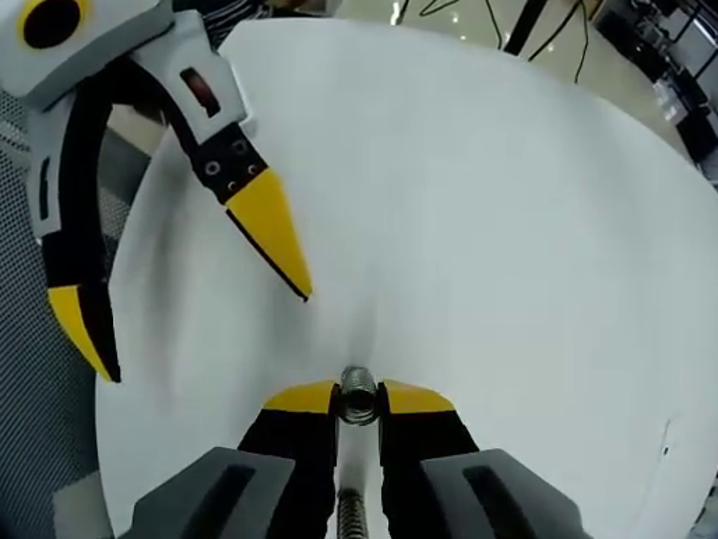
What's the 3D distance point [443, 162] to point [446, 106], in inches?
Around 2.6in.

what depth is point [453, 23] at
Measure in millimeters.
Around 978mm.

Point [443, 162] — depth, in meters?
Around 0.206m.

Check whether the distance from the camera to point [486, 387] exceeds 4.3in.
Yes.

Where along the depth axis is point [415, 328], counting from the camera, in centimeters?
Around 17.3cm.

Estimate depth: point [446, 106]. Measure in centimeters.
Around 22.4cm.

